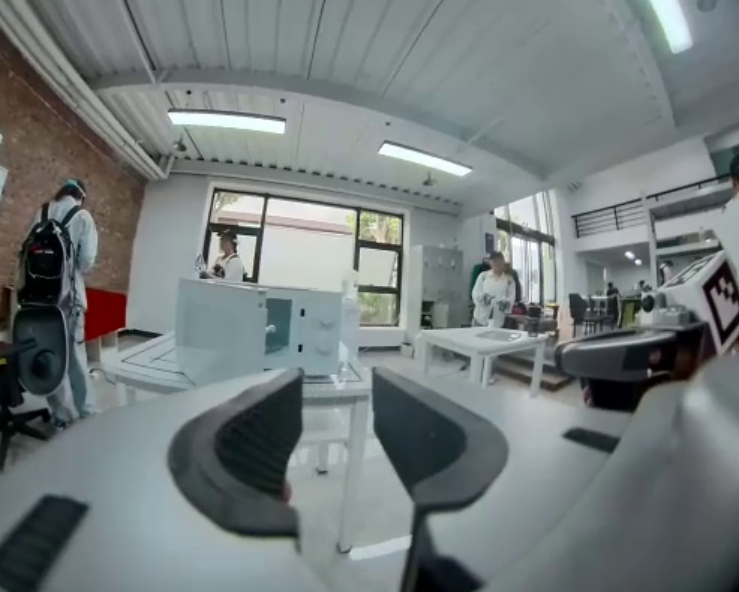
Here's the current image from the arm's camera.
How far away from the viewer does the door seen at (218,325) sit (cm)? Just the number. 37.8
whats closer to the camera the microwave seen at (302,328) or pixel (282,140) microwave seen at (302,328)
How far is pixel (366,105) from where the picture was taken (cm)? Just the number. 158.8
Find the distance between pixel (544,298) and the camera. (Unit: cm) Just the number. 593.6
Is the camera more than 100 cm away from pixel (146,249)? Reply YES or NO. YES
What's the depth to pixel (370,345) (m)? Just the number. 3.643
